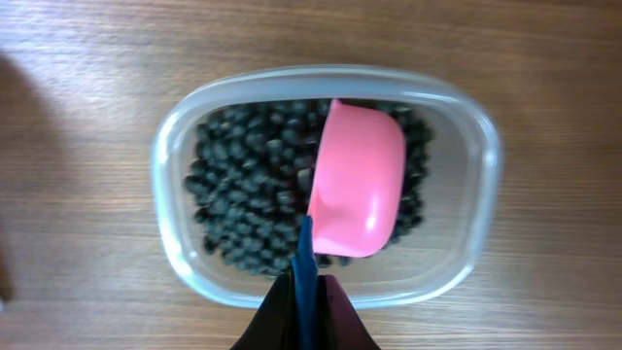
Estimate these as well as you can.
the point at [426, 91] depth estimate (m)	0.132
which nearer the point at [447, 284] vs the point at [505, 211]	point at [447, 284]
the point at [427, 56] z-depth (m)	0.196
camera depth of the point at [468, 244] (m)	0.159
